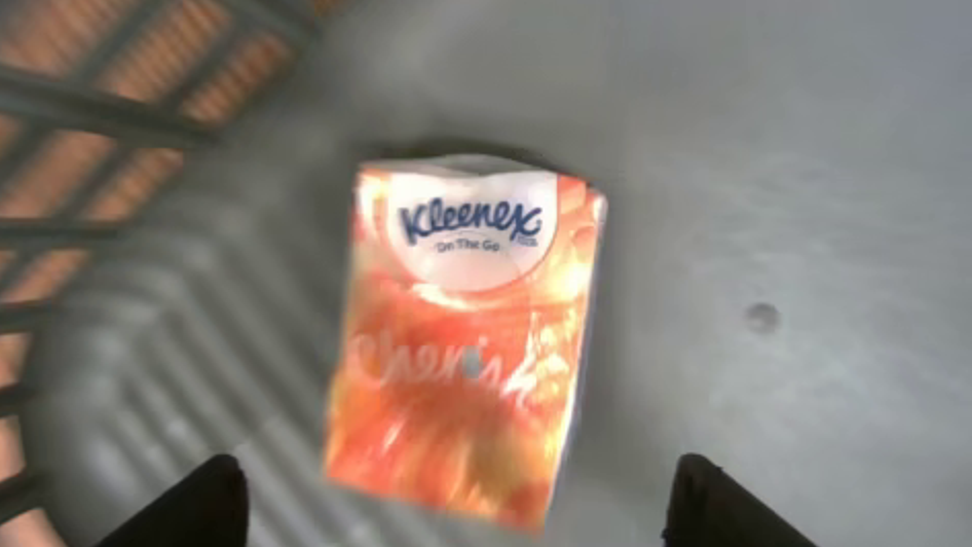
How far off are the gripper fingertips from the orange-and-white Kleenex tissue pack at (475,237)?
6.4 centimetres from the fingertips.
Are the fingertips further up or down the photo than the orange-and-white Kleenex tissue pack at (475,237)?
In the photo, the fingertips appear further down.
